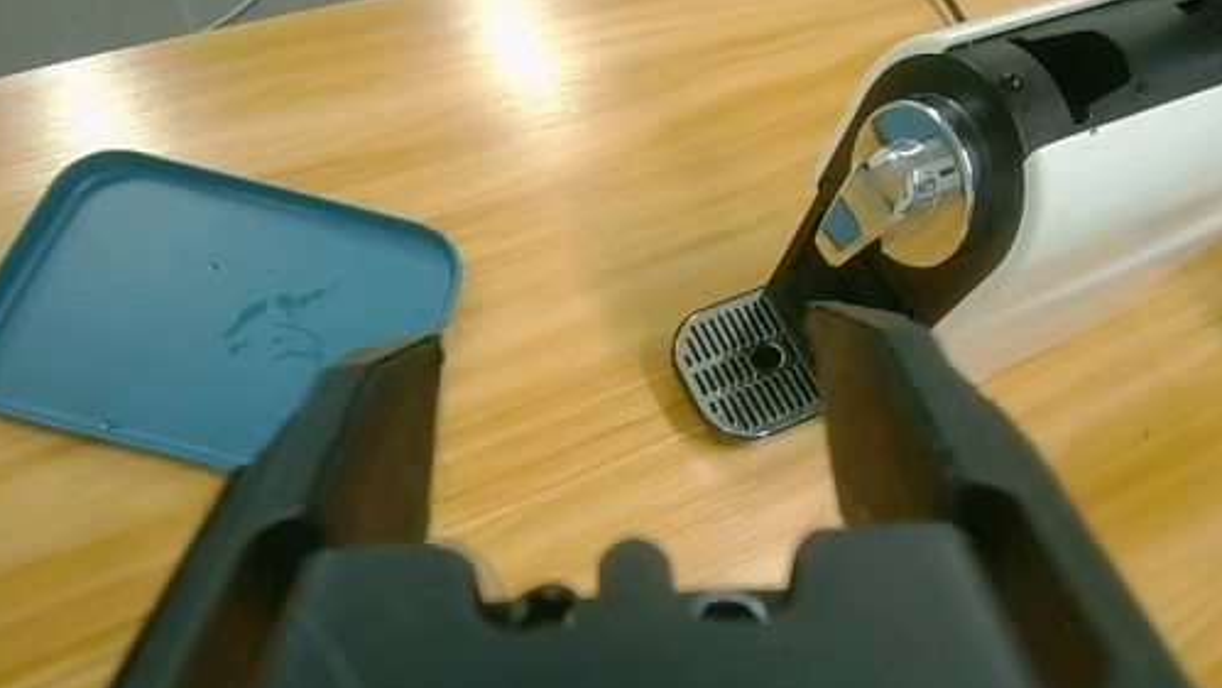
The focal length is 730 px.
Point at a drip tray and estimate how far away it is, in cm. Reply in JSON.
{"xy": [743, 370], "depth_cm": 40.8}
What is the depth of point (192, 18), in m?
1.416
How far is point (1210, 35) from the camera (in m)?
0.269
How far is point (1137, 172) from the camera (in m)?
0.259
